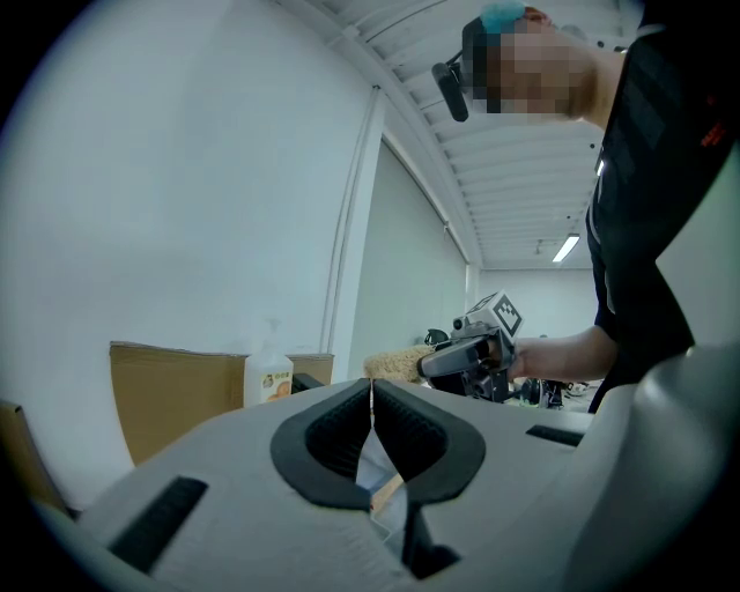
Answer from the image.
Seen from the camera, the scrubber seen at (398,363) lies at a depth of 19.6 centimeters.
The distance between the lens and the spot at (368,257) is 106.3 centimeters.
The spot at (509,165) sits 146.9 centimeters from the camera.
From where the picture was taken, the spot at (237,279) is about 38.3 centimeters away.
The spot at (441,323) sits 209.8 centimeters from the camera.
